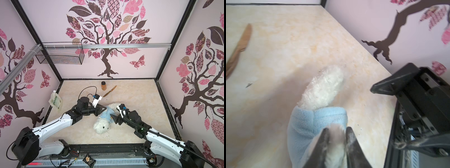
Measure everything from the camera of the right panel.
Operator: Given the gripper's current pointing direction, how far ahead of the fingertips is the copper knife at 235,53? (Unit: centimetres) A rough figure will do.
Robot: 19 centimetres
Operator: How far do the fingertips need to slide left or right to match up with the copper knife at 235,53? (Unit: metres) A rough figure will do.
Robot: 0.26 metres left
